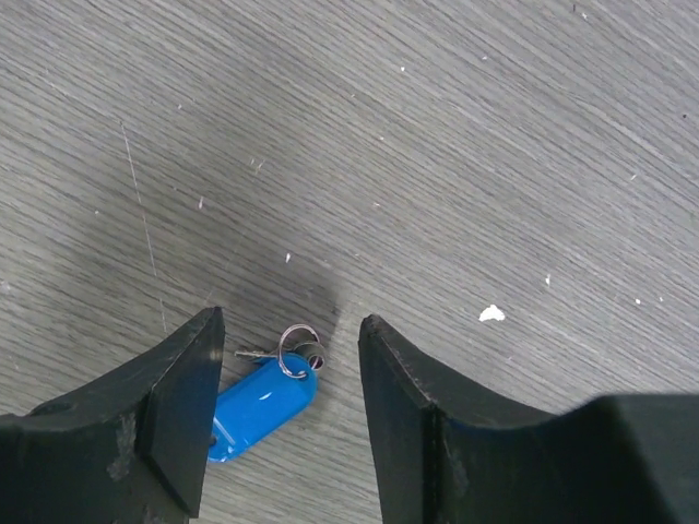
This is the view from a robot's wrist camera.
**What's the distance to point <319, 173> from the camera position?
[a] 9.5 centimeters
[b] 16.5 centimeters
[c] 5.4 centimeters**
[b]

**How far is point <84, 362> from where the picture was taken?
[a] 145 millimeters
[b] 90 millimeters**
[a]

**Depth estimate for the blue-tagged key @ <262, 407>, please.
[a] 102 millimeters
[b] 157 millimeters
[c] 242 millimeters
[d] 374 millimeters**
[b]

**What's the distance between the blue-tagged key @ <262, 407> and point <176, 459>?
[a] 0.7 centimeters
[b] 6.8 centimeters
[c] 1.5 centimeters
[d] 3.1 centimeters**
[b]

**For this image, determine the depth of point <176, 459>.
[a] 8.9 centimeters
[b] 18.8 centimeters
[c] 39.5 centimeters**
[a]

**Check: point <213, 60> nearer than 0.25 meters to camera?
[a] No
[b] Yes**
[b]

